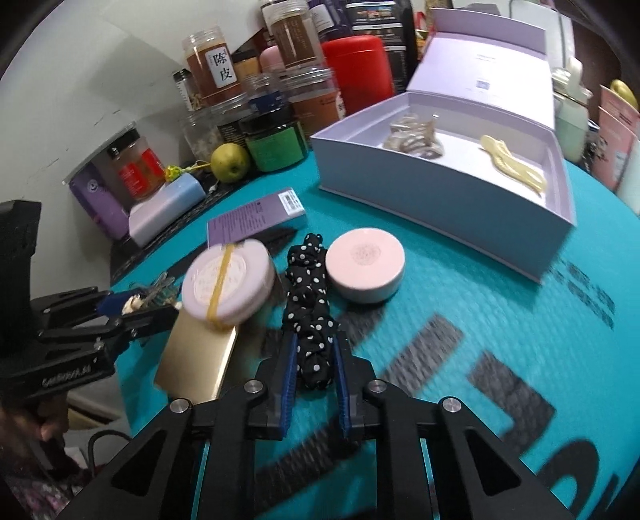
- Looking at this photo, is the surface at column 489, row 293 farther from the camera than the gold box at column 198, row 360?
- Yes
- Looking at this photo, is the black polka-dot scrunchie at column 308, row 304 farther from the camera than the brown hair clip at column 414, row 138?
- No
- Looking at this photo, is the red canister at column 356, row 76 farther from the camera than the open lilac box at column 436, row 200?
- Yes
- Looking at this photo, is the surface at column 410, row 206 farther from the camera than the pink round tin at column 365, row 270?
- Yes
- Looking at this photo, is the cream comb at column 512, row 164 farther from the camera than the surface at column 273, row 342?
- Yes
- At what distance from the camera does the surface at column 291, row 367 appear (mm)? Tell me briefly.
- The surface at column 291, row 367 sits 93 mm from the camera.
